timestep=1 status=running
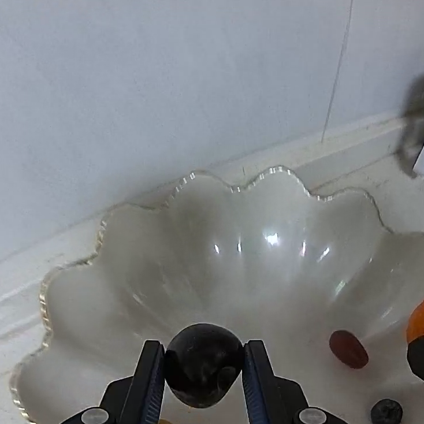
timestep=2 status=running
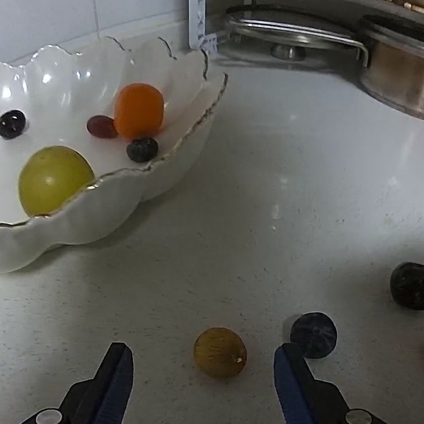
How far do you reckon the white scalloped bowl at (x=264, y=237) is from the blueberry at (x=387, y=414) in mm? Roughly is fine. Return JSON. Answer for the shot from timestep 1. {"result_mm": 157}
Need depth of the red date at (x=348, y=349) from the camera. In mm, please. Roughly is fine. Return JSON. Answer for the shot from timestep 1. {"result_mm": 227}
